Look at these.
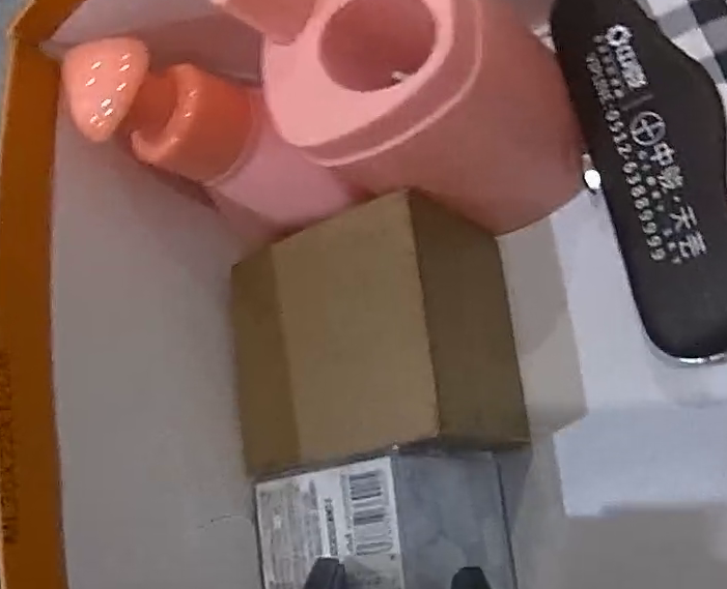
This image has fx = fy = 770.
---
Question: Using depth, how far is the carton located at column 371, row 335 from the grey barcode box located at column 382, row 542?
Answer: 0.043 metres

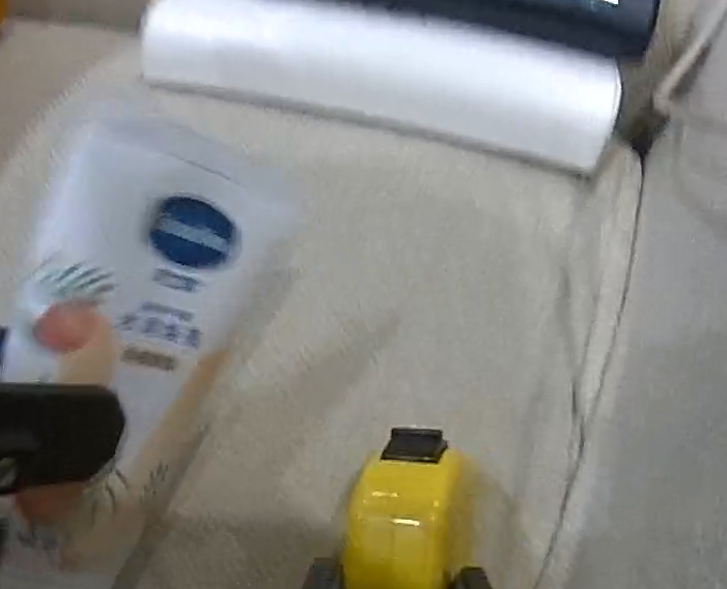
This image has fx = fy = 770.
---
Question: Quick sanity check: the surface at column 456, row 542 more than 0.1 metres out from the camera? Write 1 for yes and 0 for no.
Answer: 1

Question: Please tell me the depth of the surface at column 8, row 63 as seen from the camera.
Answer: 0.277 metres

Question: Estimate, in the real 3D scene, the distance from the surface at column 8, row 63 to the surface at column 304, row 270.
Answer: 0.155 metres

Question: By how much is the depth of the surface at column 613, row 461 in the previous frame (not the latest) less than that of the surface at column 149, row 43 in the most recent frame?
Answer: 0.092 metres

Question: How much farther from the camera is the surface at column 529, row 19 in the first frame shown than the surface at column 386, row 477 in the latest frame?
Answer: 0.044 metres

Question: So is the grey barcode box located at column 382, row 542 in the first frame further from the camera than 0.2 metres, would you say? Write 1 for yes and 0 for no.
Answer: 0

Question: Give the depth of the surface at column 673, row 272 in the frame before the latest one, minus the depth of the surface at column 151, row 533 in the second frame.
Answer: -0.051 metres

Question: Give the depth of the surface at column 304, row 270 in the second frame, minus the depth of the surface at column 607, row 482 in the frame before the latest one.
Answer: 0.070 metres

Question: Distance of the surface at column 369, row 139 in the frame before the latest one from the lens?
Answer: 0.148 metres

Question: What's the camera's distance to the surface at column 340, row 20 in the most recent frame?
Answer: 0.257 metres

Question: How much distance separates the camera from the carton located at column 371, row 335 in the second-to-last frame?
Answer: 0.163 metres

